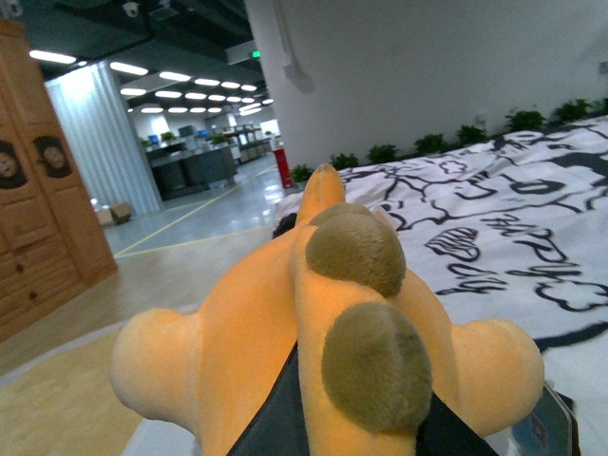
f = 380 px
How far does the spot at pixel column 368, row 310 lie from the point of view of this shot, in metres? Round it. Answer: 0.07 metres
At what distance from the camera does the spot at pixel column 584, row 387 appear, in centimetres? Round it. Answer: 25 centimetres
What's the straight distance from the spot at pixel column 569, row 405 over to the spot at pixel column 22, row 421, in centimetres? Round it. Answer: 188 centimetres
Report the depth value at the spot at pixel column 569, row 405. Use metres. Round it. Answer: 0.24 metres
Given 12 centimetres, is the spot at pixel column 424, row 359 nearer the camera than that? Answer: yes
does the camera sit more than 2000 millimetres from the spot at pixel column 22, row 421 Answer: no
